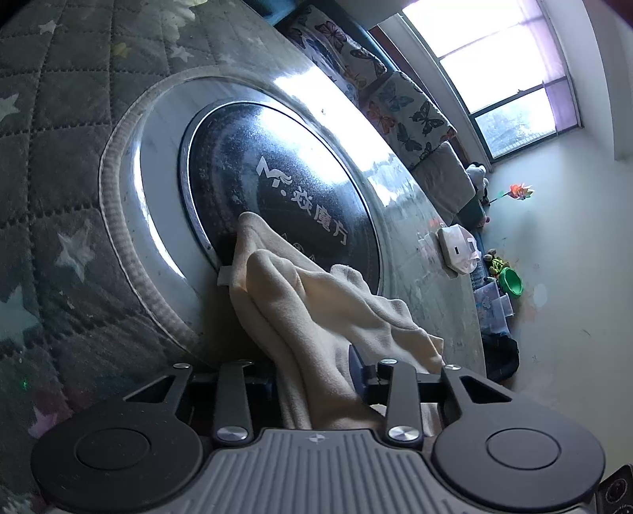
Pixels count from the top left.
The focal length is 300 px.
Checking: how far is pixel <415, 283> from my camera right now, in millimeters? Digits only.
383
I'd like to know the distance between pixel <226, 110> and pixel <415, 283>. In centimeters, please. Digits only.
30.9
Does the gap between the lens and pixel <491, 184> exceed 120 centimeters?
yes
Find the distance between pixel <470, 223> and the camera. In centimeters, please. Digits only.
239.7
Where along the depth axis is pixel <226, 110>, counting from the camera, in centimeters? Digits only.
20.9
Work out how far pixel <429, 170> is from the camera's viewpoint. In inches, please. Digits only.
74.7
